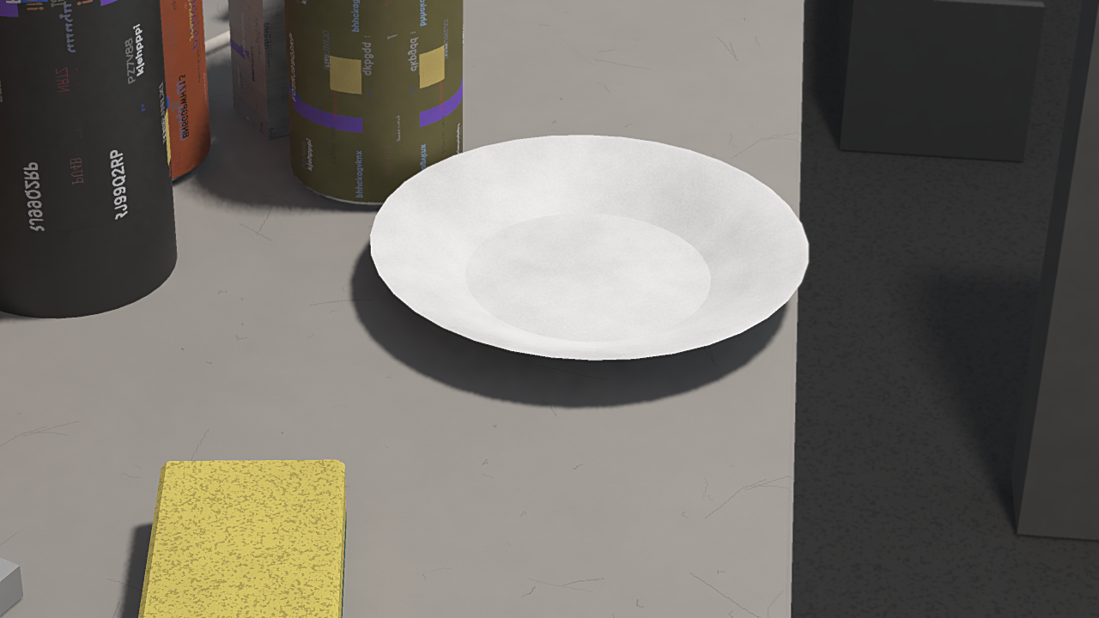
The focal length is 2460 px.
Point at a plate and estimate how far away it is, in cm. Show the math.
Pixel: (589, 247)
Edges: (370, 234), (807, 260)
Size in the image = √((807 − 370)² + (260 − 234)²) = 438 px
True size ≈ 17.4 cm
Depth = focal length × true size / size in the image = 2460 × 17.4 / 438 = 97.7 cm
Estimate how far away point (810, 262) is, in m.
2.832
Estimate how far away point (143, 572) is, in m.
0.830
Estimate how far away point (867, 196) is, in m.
2.963
